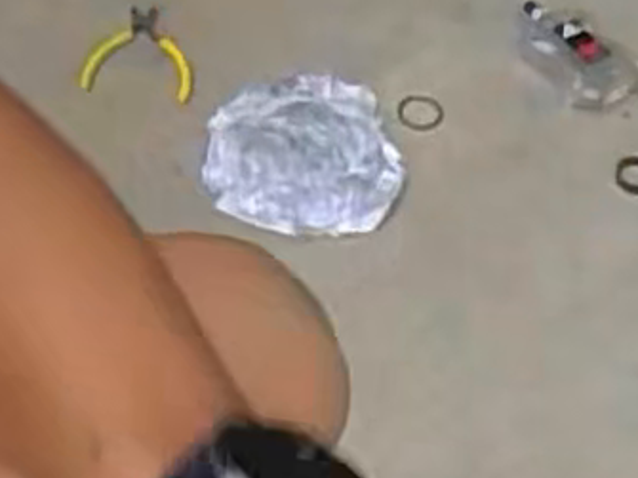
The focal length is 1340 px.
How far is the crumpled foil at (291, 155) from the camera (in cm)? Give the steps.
Opposite edges: (200, 170), (405, 170)
Real size ~ 16.5 cm
Size in pixels = 405 - 200 = 205 px
Depth = focal length * real size / size in pixels = 1340 * 16.5 / 205 = 107.9 cm
